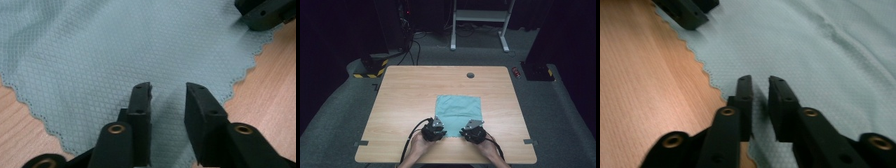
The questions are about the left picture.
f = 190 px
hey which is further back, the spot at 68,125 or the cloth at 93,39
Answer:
the cloth at 93,39
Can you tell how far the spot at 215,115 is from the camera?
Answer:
approximately 7.0 cm
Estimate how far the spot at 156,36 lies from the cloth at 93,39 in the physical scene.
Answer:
approximately 4.3 cm
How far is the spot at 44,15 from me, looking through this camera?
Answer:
approximately 13.9 cm
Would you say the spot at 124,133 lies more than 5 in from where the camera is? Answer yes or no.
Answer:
no
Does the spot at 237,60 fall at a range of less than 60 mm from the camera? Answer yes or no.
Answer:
no
